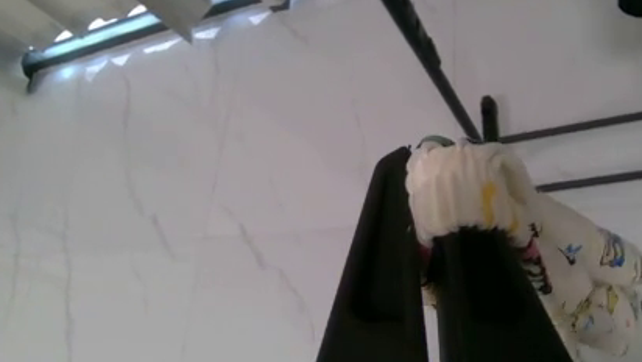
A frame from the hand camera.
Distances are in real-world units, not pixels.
The vector from the spot at pixel x=577, y=159 to the spot at pixel x=50, y=278 has a length of 5.7 ft.
Between the spot at pixel x=176, y=270 and the spot at pixel x=577, y=159, the one that comes first in depth is the spot at pixel x=577, y=159.
A straight line from the spot at pixel x=323, y=31 to the spot at pixel x=262, y=311 would be 3.0 ft long.
The spot at pixel x=225, y=69 and the spot at pixel x=176, y=270 sit about 2.4 ft from each other.
The spot at pixel x=58, y=259 lies at roughly 6.1 ft from the camera.
